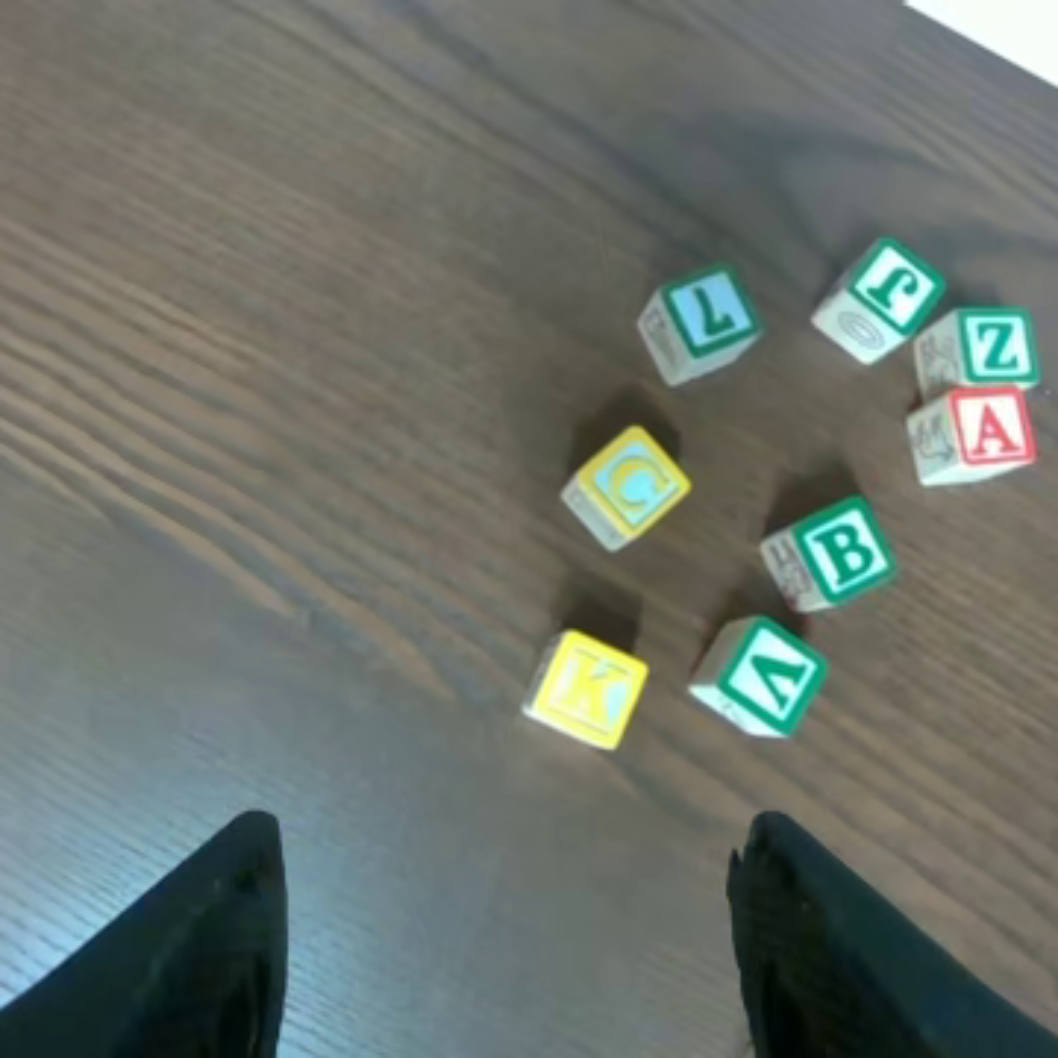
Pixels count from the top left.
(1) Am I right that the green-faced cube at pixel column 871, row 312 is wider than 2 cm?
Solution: Yes
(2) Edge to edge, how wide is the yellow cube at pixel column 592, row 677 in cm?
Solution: Around 3.3 cm
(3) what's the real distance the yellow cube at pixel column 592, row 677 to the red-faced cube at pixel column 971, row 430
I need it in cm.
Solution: Around 16.6 cm
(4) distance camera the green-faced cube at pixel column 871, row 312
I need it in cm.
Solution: Around 34.9 cm
